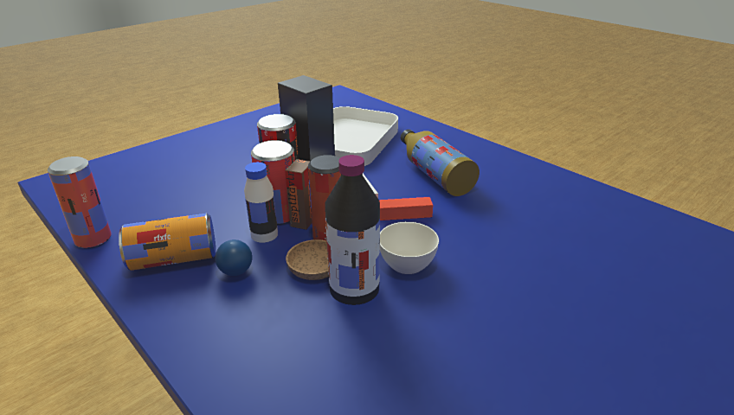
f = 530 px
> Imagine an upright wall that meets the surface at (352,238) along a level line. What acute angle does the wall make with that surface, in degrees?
0°.
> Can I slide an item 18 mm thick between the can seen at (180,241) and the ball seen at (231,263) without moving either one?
No.
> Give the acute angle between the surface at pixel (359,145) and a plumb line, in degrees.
90°.
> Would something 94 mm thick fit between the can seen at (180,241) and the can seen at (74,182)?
No.
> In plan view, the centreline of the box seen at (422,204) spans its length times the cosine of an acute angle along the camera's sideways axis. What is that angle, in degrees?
6°.
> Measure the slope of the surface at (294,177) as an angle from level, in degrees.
90°.
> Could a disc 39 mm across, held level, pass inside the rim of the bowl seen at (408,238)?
Yes.
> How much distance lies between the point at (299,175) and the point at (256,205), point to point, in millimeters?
76 mm.
